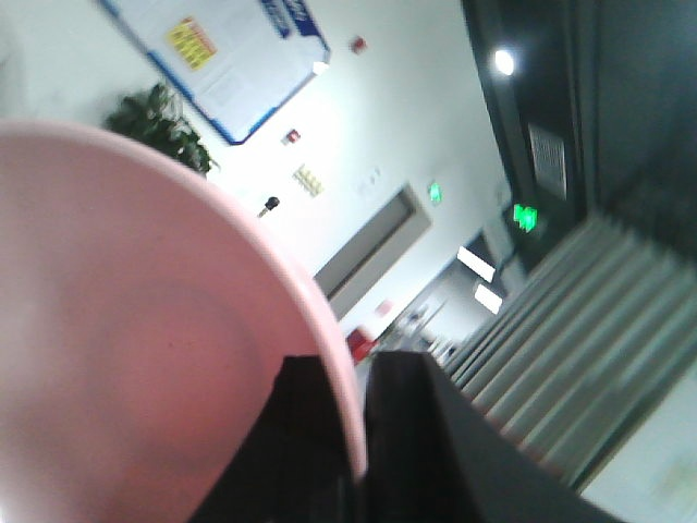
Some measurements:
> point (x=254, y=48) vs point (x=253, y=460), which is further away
point (x=254, y=48)
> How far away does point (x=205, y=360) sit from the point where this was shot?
approximately 15.5 cm
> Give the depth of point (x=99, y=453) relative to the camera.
approximately 15.7 cm
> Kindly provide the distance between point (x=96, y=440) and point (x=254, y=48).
approximately 262.4 cm
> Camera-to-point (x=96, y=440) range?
approximately 15.8 cm
